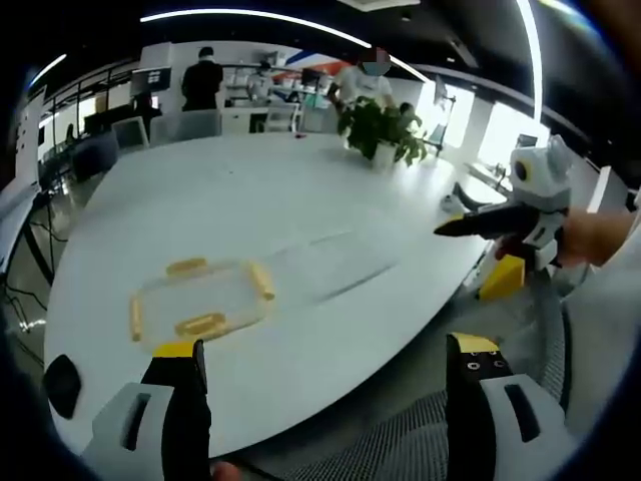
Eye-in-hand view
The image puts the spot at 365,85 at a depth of 54.7 inches.
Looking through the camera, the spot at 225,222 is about 14.6 inches away.
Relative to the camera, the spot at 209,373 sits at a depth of 6.6 inches.
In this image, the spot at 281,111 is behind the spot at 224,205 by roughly 85.6 inches.
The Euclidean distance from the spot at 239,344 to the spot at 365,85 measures 73.8 inches.
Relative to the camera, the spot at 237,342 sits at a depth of 8.1 inches.
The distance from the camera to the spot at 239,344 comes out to 8.1 inches.
